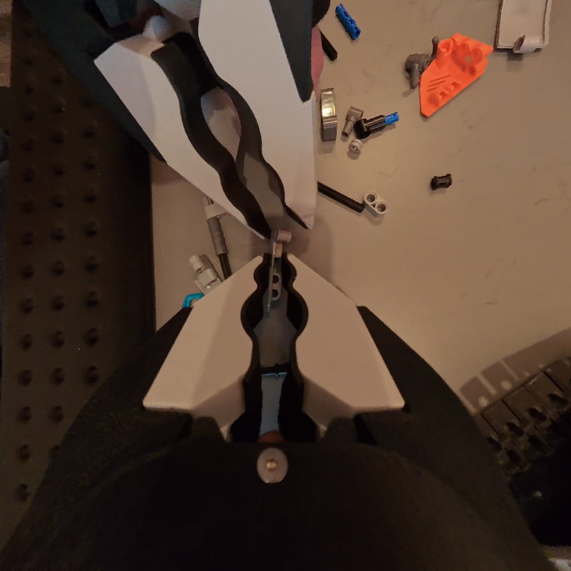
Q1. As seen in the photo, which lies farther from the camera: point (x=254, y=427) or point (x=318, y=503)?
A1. point (x=254, y=427)

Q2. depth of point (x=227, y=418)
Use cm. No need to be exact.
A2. 7

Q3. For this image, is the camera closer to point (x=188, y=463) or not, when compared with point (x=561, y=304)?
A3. Yes

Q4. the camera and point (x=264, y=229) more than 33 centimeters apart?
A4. No

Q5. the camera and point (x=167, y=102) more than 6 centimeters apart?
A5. Yes

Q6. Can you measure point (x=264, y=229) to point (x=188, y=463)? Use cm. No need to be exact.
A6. 12

